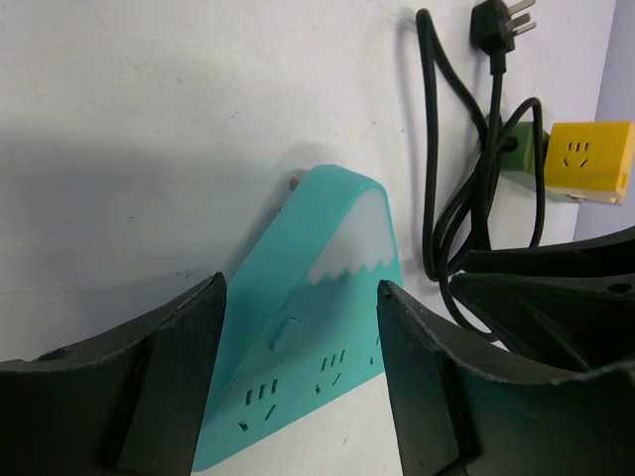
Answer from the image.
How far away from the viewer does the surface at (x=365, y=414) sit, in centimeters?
27.7 cm.
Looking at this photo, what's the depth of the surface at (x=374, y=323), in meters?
0.201 m.
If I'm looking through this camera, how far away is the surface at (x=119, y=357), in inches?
2.9 in.
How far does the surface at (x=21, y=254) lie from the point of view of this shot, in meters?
0.121 m.
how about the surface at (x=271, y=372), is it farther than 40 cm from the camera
No.
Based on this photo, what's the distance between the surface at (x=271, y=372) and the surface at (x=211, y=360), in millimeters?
32 mm.
